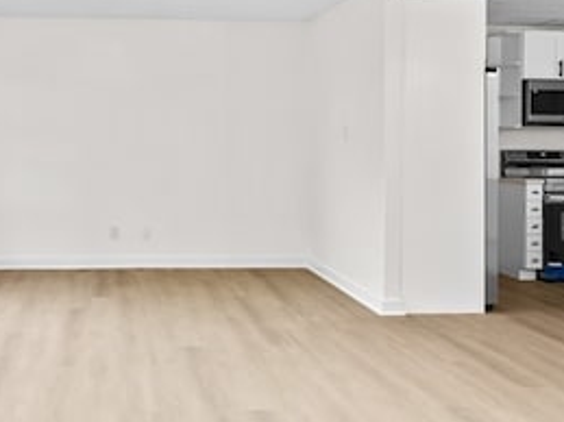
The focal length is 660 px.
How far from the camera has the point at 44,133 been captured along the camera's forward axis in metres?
6.13

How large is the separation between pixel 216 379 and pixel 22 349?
1227mm

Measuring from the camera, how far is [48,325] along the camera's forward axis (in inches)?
175

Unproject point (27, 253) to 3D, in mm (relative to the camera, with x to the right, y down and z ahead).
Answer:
(-2496, 441, 6214)

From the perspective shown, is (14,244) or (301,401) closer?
(301,401)

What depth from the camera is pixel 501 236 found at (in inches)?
283

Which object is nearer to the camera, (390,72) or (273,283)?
(390,72)

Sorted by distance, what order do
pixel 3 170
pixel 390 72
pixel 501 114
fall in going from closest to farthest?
pixel 390 72, pixel 3 170, pixel 501 114

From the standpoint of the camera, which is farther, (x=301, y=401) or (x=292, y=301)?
(x=292, y=301)

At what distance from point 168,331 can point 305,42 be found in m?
3.51

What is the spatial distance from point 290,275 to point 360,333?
1813 mm

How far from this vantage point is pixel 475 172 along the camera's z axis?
5425 mm

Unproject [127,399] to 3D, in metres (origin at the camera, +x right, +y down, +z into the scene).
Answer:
(-0.78, 0.93, 3.32)

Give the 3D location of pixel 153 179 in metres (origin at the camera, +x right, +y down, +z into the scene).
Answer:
(-1.29, -0.31, 6.49)

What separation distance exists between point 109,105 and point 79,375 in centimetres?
336

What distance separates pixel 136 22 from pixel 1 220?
7.83 ft

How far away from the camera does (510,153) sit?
728cm

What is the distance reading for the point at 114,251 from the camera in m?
6.47

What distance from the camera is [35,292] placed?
5.32m

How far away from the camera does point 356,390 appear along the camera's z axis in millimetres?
3718

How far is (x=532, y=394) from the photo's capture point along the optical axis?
3899mm

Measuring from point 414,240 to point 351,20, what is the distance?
1830 mm

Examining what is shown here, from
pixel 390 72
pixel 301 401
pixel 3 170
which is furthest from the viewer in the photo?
pixel 3 170
